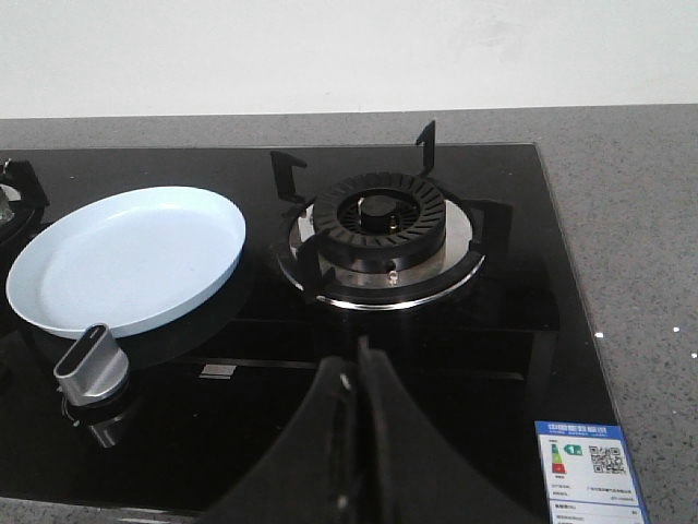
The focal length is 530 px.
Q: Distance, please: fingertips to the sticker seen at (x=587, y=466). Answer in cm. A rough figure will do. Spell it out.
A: Twenty-two centimetres
